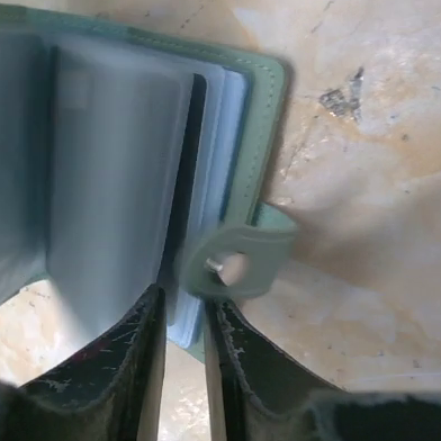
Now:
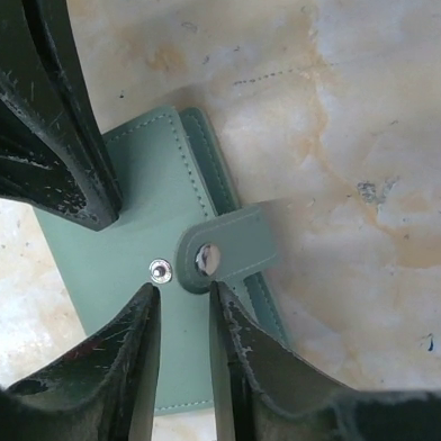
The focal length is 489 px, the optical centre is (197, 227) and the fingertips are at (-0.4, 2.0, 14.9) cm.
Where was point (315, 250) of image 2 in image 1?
[308, 198]
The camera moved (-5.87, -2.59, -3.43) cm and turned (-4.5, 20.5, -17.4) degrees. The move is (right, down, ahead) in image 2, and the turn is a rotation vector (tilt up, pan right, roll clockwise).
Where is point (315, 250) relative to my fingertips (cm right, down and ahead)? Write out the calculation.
In image 1: (308, 198)
Lens distortion: small
Without the rotation = (308, 198) rotated by (4.5, -20.5, 17.4) degrees = (143, 168)
Parallax in x = 143 - 315 = -172 px
Pixels from centre = 143 - 197 = -54 px
Depth = (focal length * move right - pixels from centre * move ahead) / parallax = (489 * (-5.87) - (-54) * (-3.43)) / (-172) = (-2870.43 - 185.22) / (-172) = -3055.65 / (-172) = 17.8 cm
Right of the camera = (x - centre x) * depth / focal length = (315 - 197) * 17.8 / 489 = 4.3 cm
Down from the camera = (y - centre y) * depth / focal length = (250 - 227) * 17.8 / 489 = 0.8 cm
Offset = (right, down, depth) - fingertips = (4.3, 0.8, 17.8) - (-0.4, 2.0, 14.9) = (4.7, -1.2, 2.9) cm
Is that point where the fingertips would close? no
